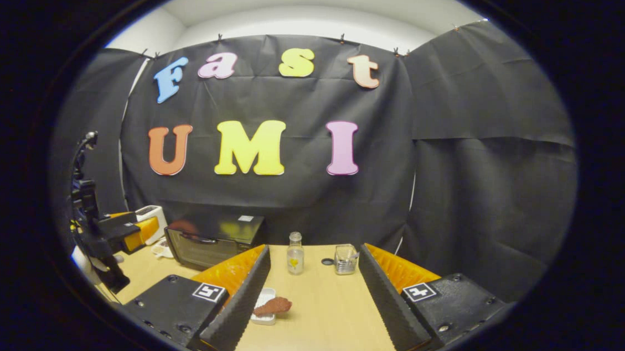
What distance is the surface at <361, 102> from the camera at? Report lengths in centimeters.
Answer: ~85.7cm
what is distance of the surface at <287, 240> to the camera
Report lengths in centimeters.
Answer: ~86.5cm
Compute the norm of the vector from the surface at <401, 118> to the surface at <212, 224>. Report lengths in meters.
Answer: ~1.091m
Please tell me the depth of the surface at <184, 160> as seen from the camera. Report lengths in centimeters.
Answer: ~75.3cm
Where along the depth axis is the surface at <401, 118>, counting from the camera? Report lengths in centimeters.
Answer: ~88.2cm
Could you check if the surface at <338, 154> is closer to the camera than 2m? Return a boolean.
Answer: True
